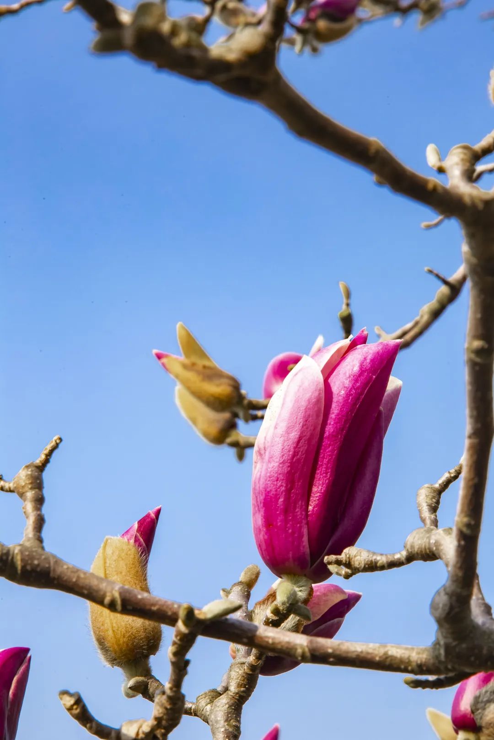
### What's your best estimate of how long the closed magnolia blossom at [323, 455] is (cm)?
7.7 cm.

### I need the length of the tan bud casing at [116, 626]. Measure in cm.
4.2 cm.

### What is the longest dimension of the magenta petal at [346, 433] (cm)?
6.7 cm.

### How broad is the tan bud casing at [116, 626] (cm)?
2.4 cm.

